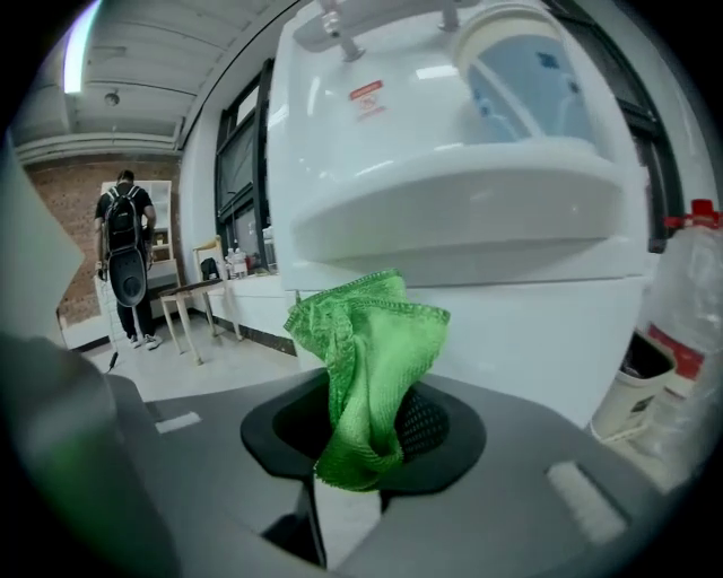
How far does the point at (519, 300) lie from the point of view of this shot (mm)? Around 71 millimeters.
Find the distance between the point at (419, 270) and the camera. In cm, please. Around 9.1 centimeters.
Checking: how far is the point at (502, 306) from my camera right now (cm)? Around 7.6 centimeters.
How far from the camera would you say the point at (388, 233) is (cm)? Around 7.9 centimeters.
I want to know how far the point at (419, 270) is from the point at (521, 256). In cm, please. Around 5.4 centimeters.
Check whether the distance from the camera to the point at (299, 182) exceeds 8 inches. No.
